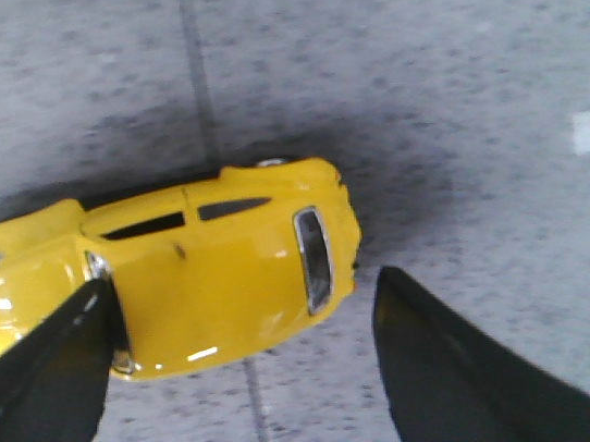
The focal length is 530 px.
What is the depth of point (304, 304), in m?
0.122
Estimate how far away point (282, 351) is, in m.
0.166
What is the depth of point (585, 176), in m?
0.178
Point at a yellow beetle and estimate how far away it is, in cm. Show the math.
Location: (223, 265)
Edge pixels: (146, 194), (183, 372)
Apparent span = √((183 − 146)² + (372 − 194)²) = 182 px
Physical span ≈ 4.0 cm
Depth = focal length × physical span ÷ apparent span = 530 × 4.0 ÷ 182 = 11.6 cm
